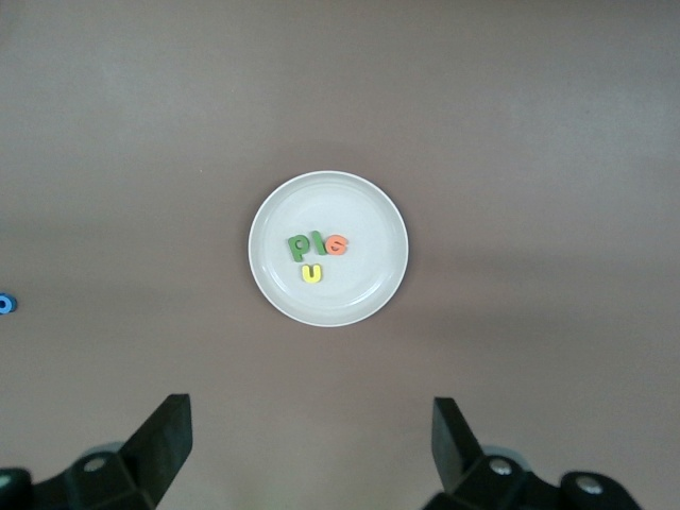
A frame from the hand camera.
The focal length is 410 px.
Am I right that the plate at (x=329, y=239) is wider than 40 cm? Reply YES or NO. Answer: NO
